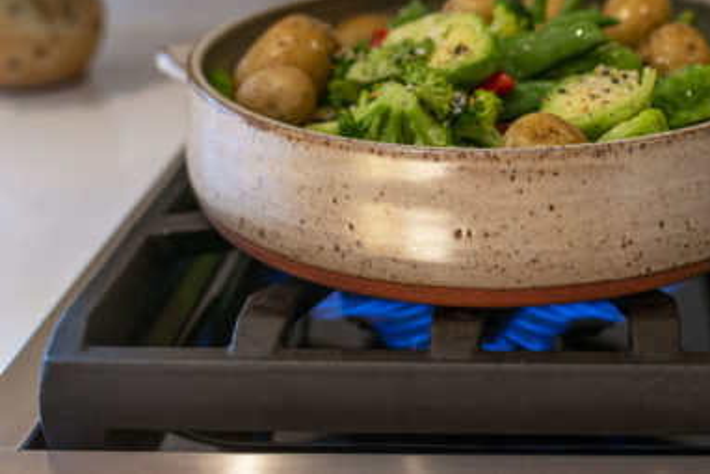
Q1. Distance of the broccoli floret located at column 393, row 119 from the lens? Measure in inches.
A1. 28.5 in

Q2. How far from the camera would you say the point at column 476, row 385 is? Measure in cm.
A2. 67.1 cm

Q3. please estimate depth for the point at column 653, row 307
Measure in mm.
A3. 714 mm

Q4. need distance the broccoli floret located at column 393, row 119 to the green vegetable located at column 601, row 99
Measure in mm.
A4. 100 mm

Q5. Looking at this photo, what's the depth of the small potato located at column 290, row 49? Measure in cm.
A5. 81.0 cm

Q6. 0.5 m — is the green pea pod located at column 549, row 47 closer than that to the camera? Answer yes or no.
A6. No

